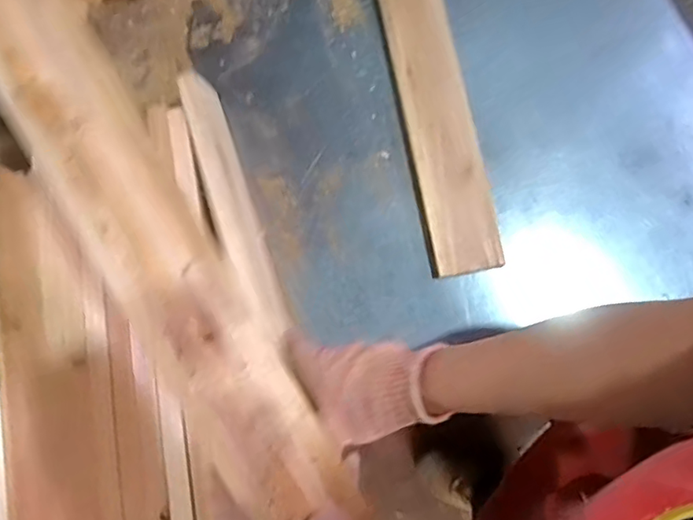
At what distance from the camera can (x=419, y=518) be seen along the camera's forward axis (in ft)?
4.19

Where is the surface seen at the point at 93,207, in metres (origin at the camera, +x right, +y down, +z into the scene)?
(-0.145, -0.032, 0.336)

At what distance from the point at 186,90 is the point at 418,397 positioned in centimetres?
36.1

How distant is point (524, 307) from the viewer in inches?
22.10

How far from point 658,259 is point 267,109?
0.45 meters

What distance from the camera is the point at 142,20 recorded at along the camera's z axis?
2.115 feet

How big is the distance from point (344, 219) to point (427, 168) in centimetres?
10.2

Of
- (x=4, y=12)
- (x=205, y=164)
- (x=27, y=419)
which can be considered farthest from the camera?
(x=205, y=164)

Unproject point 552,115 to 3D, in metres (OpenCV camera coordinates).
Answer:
(0.227, -0.159, 0.583)

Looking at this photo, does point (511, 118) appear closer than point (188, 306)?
No

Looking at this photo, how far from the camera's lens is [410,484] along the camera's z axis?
128.9 centimetres

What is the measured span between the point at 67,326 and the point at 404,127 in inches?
14.78

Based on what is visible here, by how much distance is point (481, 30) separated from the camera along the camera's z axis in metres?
0.61

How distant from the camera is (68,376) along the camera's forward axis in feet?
1.70

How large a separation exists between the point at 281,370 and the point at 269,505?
0.08 m

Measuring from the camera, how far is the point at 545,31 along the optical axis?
599 mm

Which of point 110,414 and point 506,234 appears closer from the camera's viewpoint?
point 110,414

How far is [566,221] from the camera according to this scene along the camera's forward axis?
567 mm

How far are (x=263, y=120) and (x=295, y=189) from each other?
0.286ft

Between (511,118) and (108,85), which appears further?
(511,118)

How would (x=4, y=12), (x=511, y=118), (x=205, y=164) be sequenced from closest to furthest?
(x=4, y=12), (x=205, y=164), (x=511, y=118)

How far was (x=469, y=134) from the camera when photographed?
1.890 feet

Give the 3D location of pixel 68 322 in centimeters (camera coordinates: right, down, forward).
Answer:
(-24.4, 5.4, 52.5)
